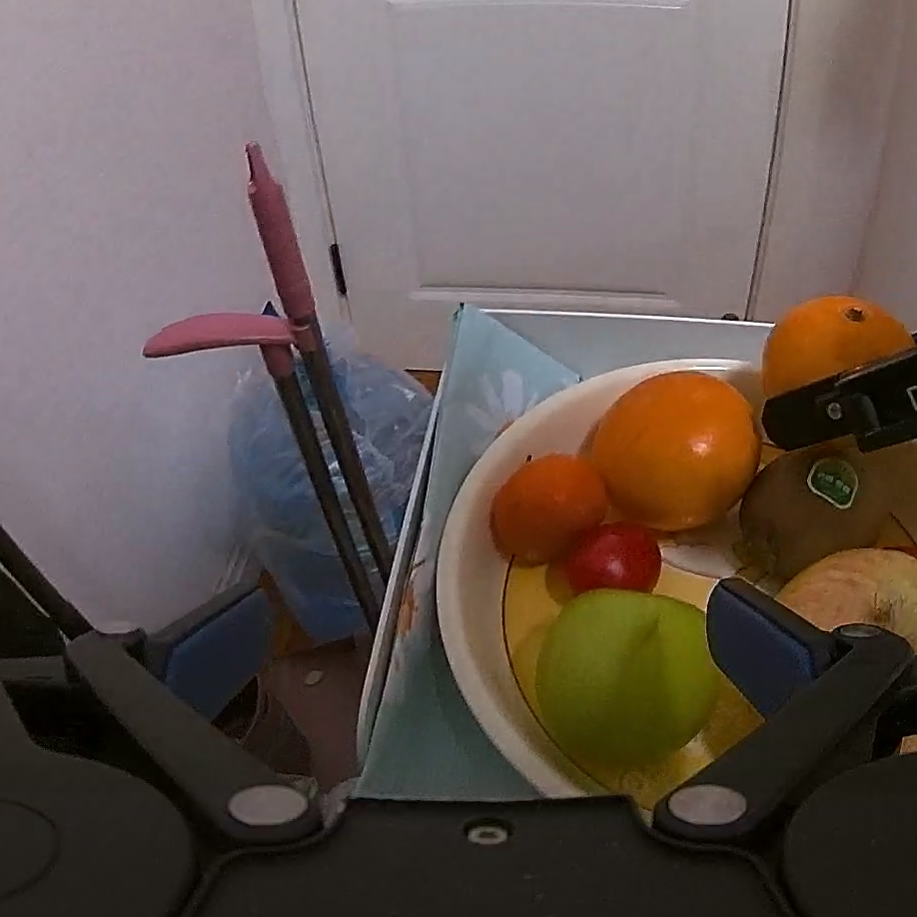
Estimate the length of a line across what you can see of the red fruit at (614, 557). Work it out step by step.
Actual size ≈ 3.3 cm
Endpoints: (562, 559), (661, 556)
Size in the image = √((661 − 562)² + (559 − 556)²) = 99 px
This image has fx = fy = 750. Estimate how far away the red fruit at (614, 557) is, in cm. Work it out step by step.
Depth = focal length × actual size ÷ size in the image = 750 × 3.3 ÷ 99 = 25.0 cm
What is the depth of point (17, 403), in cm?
60.8
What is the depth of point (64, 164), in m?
0.645
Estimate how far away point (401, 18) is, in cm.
102.0
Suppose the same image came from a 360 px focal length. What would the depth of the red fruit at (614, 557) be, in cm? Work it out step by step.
Depth = focal length × actual size ÷ size in the image = 360 × 3.3 ÷ 99 = 12.0 cm
